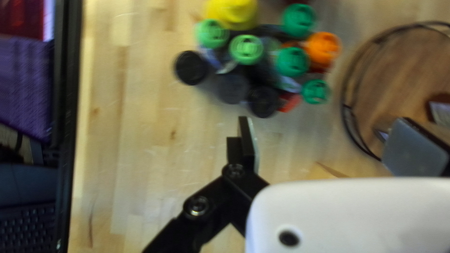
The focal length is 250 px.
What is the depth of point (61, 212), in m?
0.449
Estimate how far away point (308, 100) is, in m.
0.291
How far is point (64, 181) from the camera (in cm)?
43.9
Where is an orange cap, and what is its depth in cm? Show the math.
Pixel: (323, 49)
Edges: (309, 57), (340, 44)
Apparent span = sqrt((340 - 309)^2 + (57 - 44)^2) = 34 px
Physical span ≈ 3.6 cm
Distance = focal length * physical span / apparent span = 250 * 3.6 / 34 = 26.5 cm
